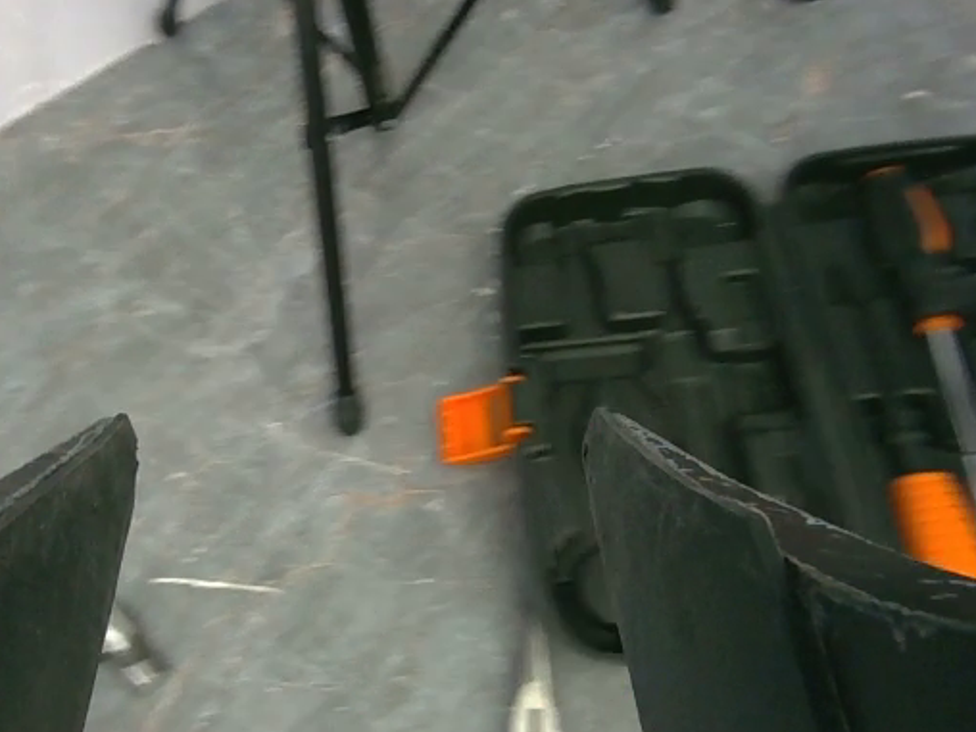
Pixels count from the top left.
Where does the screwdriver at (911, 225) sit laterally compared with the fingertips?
right by 28.1 centimeters

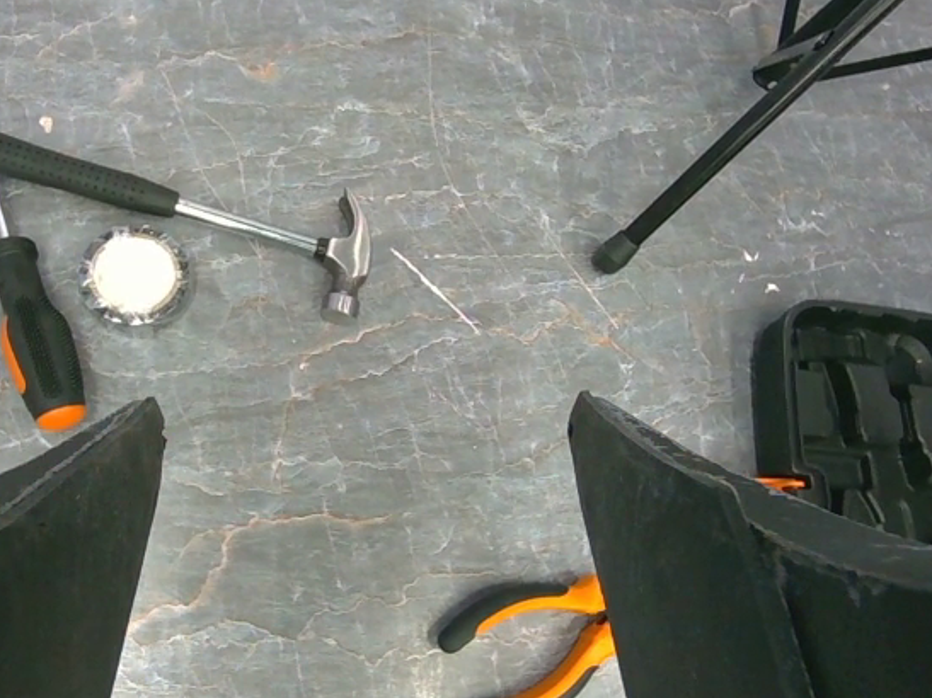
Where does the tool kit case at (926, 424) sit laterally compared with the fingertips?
right by 33.0 centimeters

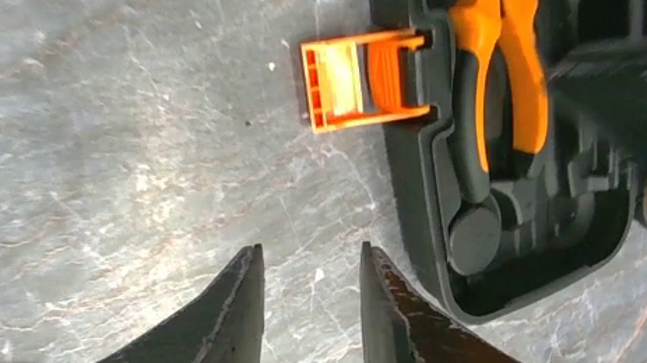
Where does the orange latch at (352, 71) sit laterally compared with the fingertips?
right by 1.6 centimeters

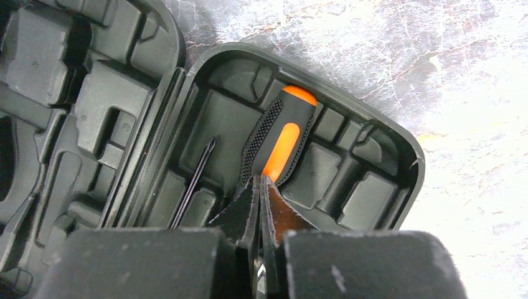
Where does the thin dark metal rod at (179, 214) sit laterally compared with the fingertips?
left by 5.1 centimeters

